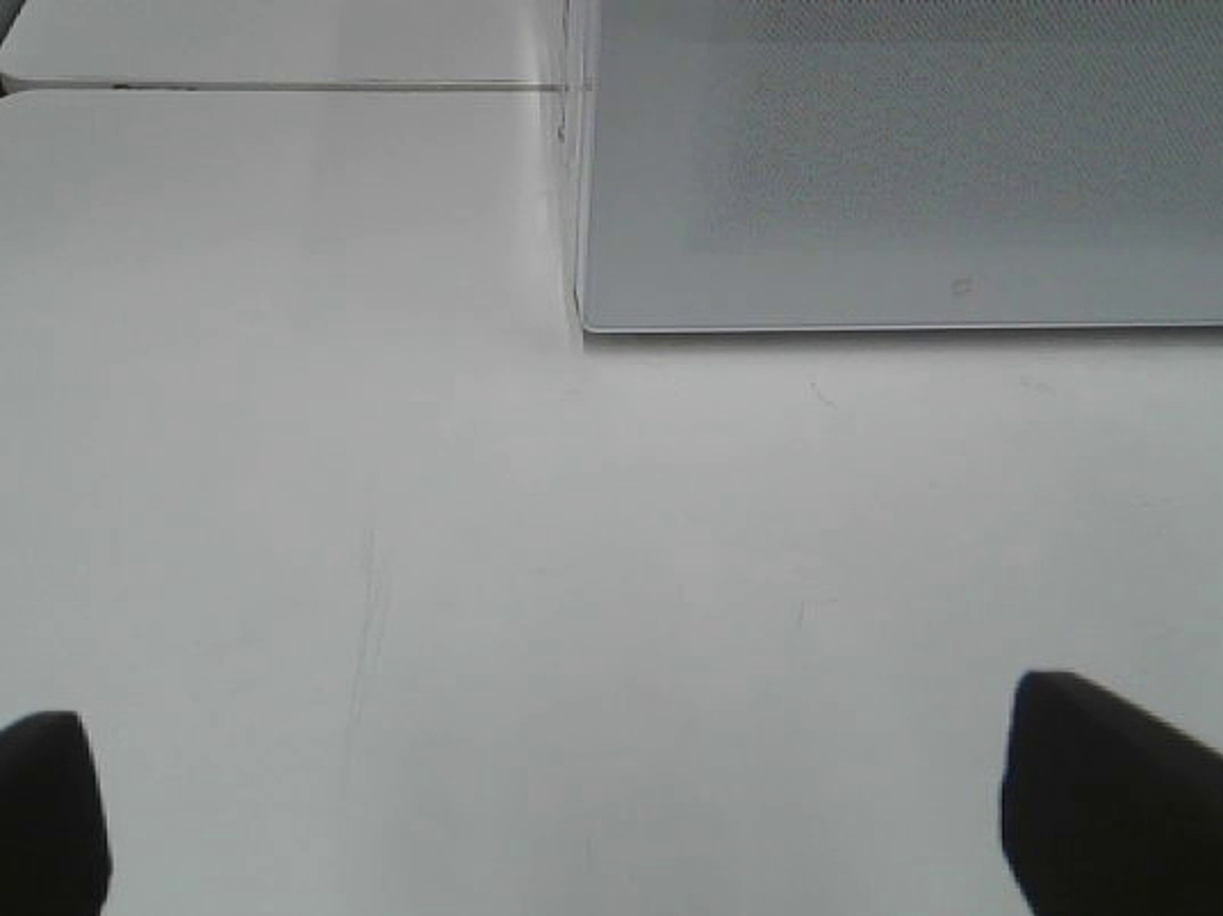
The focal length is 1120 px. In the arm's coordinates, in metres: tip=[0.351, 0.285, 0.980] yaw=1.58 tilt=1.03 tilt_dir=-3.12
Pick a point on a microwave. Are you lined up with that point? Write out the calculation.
Microwave: at (784, 165)
Where the gripper would land, going straight down: below the image
Error right in the image ≈ 0.092 m
Error up in the image ≈ 0.345 m
Image right, in the arm's axes = (cos(yaw), sin(yaw)) = (cos(1.58), sin(1.58)) = (-0.009, 1.000)
Image up, in the arm's axes = (-sin(yaw), cos(yaw)) = (-1.000, -0.009)
Move = error right * image right + error up * image up = 0.092 * (-0.009, 1.000) + 0.345 * (-1.000, -0.009) = (-0.346, 0.089) m
Goal = tip + move = (0.351, 0.285) + (-0.346, 0.089) = (0.005, 0.374) m
Distance to move = sqrt((-0.346)^2 + 0.089^2) = 0.357 m
Lined up (within 0.02 m)? 0.357 >= 0.02, so no
